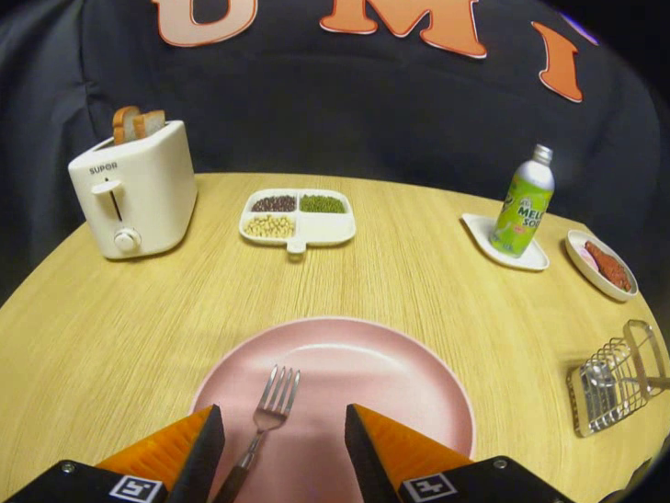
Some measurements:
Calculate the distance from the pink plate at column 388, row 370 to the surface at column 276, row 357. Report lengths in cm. distance from the pink plate at column 388, row 370 to the surface at column 276, row 357 is roughly 9.7cm
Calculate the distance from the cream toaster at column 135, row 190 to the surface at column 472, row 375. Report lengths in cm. distance from the cream toaster at column 135, row 190 to the surface at column 472, row 375 is roughly 42.2cm
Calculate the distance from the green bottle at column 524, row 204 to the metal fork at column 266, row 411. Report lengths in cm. distance from the green bottle at column 524, row 204 to the metal fork at column 266, row 411 is roughly 42.8cm
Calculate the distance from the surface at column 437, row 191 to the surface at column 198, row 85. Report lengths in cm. distance from the surface at column 437, row 191 to the surface at column 198, row 85 is roughly 62.5cm
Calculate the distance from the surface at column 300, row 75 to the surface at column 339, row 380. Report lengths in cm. distance from the surface at column 300, row 75 to the surface at column 339, row 380 is roughly 66.4cm
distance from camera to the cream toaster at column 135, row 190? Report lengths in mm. The estimated depth of the cream toaster at column 135, row 190 from the camera is 285mm.
